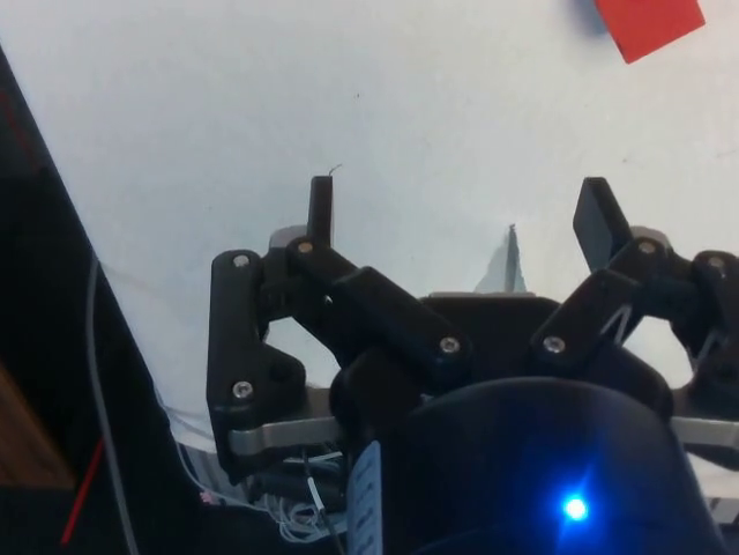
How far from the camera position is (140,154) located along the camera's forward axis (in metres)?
0.568

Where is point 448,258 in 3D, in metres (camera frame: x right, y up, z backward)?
(0.068, 0.028, -0.619)

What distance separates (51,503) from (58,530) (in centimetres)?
4.4

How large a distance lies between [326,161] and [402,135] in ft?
0.214

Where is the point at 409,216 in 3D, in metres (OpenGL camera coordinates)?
(0.032, 0.062, -0.591)

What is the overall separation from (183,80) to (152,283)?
22.7 centimetres

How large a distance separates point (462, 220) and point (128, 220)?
0.291m

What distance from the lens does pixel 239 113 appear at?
534mm

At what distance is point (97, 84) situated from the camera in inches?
20.74

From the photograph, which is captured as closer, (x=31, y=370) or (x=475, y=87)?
(x=475, y=87)

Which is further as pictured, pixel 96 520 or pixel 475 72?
pixel 96 520

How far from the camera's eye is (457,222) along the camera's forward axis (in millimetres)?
591

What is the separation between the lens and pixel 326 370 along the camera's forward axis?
29.23 inches

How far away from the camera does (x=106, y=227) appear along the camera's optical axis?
2.058 ft

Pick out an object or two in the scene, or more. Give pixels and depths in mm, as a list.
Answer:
- cube (649,26): 414 mm

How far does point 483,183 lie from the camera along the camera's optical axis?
0.561 m

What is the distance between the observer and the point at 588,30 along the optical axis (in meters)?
0.469

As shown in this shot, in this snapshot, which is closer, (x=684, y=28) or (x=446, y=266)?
(x=684, y=28)
